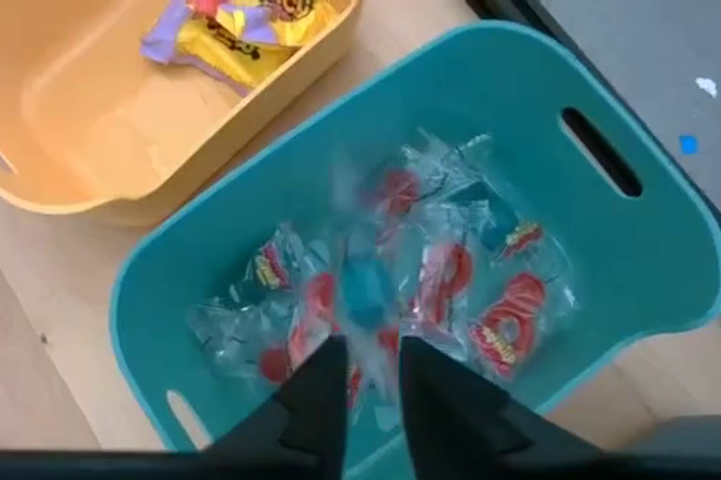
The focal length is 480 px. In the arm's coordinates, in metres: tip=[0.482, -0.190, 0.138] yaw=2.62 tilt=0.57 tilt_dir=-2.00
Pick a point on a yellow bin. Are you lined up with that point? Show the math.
Yellow bin: at (96, 132)
Going straight down, the gripper lands at: (366, 361)
Gap right in the image ≈ -0.147 m
Gap up in the image ≈ 0.124 m
Image right, in the arm's axes = (cos(yaw), sin(yaw)) = (cos(2.62), sin(2.62)) = (-0.867, 0.498)
Image up, in the arm's axes = (-sin(yaw), cos(yaw)) = (-0.498, -0.867)
Move = gap right × image right + gap up × image up = -0.147 × (-0.867, 0.498) + 0.124 × (-0.498, -0.867) = (0.066, -0.181) m
Goal = tip + move = (0.482, -0.190) + (0.066, -0.181) = (0.548, -0.371) m
Distance to move = √(0.066² + (-0.181)²) = 0.193 m
Lined up (within 0.02 m)? 0.193 ≥ 0.02, so no
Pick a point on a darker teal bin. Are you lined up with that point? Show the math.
Darker teal bin: at (494, 81)
Going straight down, the gripper lands at: (366, 361)
Gap right in the image ≈ 0.057 m
Gap up in the image ≈ 0.119 m
Image right, in the arm's axes = (cos(yaw), sin(yaw)) = (cos(2.62), sin(2.62)) = (-0.867, 0.498)
Image up, in the arm's axes = (-sin(yaw), cos(yaw)) = (-0.498, -0.867)
Move = gap right × image right + gap up × image up = 0.057 × (-0.867, 0.498) + 0.119 × (-0.498, -0.867) = (-0.109, -0.075) m
Goal = tip + move = (0.482, -0.190) + (-0.109, -0.075) = (0.373, -0.265) m
Distance to move = √((-0.109)² + (-0.075)²) = 0.132 m
Lined up (within 0.02 m)? 0.132 ≥ 0.02, so no
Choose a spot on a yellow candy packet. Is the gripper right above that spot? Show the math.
Yellow candy packet: at (188, 39)
Going straight down, the gripper lands at: (366, 361)
Gap right in the image ≈ -0.093 m
Gap up in the image ≈ 0.167 m
Image right, in the arm's axes = (cos(yaw), sin(yaw)) = (cos(2.62), sin(2.62)) = (-0.867, 0.498)
Image up, in the arm's axes = (-sin(yaw), cos(yaw)) = (-0.498, -0.867)
Move = gap right × image right + gap up × image up = -0.093 × (-0.867, 0.498) + 0.167 × (-0.498, -0.867) = (-0.003, -0.191) m
Goal = tip + move = (0.482, -0.190) + (-0.003, -0.191) = (0.479, -0.381) m
Distance to move = √((-0.003)² + (-0.191)²) = 0.191 m
Lined up (within 0.02 m)? 0.191 ≥ 0.02, so no
